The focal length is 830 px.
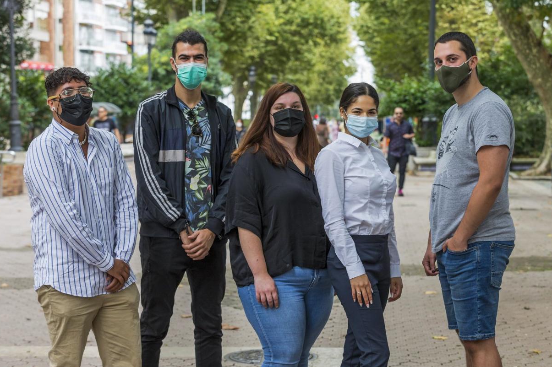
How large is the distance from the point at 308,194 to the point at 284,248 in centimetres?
28

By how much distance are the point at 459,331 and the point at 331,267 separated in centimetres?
73

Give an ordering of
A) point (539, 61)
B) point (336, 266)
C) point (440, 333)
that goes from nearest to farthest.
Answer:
point (336, 266) < point (440, 333) < point (539, 61)

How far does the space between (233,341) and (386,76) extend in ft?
146

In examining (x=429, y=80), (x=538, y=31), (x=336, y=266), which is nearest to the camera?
(x=336, y=266)

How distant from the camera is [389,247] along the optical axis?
4011 mm

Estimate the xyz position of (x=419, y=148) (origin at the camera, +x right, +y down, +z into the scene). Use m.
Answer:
(4.75, -1.16, 27.38)

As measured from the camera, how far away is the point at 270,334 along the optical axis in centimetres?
380

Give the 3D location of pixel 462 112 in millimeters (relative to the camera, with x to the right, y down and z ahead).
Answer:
(892, -338, 3958)

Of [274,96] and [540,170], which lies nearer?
[274,96]

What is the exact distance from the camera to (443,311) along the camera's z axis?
7414mm

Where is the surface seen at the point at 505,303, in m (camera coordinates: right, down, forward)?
(2.13, 1.11, 7.68)

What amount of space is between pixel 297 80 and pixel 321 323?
60818 millimetres

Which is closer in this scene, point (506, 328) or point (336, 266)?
point (336, 266)

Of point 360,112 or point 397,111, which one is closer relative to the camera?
point 360,112

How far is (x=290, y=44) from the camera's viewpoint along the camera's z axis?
5046 centimetres

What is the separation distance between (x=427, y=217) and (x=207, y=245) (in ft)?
34.2

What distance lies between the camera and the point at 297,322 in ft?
12.4

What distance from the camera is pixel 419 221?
1370 centimetres

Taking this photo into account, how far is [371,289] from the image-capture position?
378 cm

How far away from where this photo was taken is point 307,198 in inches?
152

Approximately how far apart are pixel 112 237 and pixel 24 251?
23.8ft

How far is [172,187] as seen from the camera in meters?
4.43
